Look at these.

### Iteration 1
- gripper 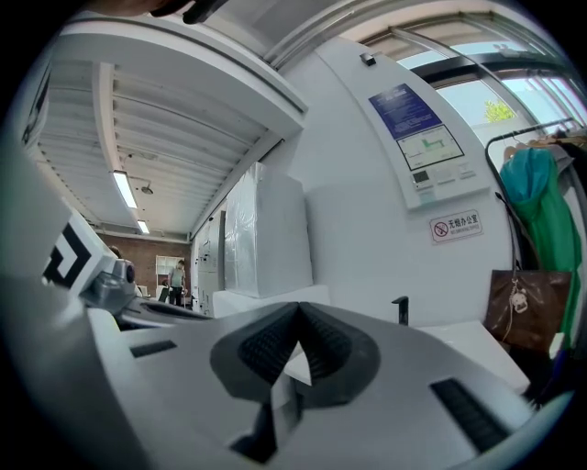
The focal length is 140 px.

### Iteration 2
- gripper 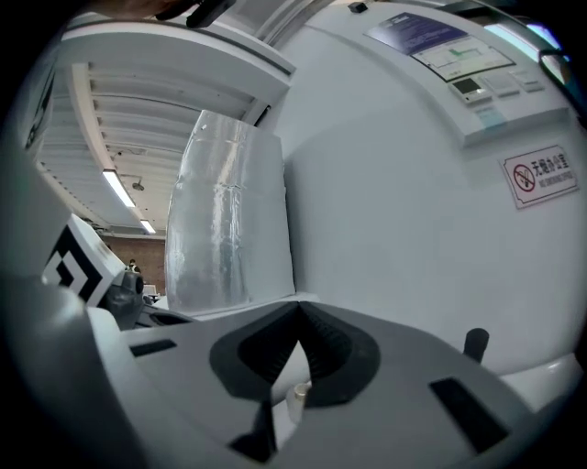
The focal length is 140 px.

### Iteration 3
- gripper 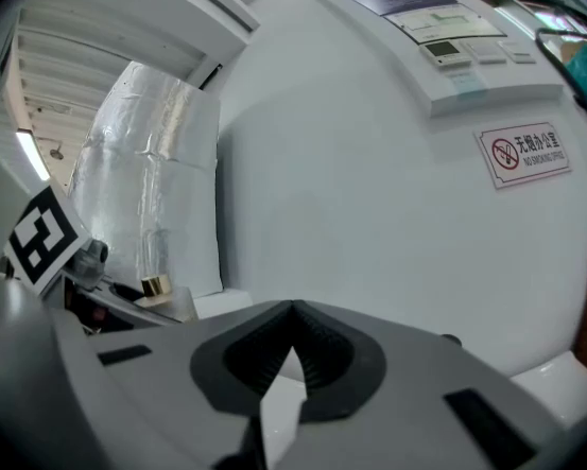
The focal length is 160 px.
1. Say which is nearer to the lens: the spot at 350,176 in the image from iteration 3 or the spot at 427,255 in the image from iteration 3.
The spot at 427,255 in the image from iteration 3
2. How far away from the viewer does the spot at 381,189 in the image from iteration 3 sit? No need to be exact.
273 millimeters
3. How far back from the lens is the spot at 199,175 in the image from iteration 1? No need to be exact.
1892 millimeters
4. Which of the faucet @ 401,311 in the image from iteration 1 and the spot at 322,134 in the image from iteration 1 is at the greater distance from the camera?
The spot at 322,134 in the image from iteration 1
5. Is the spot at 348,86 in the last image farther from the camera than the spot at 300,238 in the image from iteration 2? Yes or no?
No
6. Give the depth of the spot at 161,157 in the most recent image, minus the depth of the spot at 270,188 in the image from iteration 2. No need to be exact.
-174 millimeters
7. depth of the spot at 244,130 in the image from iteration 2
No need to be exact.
447 millimeters
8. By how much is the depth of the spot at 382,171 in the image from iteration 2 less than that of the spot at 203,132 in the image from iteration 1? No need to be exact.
898 millimeters
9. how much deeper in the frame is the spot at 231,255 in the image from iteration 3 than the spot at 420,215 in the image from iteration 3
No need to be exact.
248 millimeters
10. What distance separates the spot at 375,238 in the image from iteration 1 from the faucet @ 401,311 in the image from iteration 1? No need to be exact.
355 millimeters
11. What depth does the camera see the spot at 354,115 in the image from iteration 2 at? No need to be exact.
382 millimeters
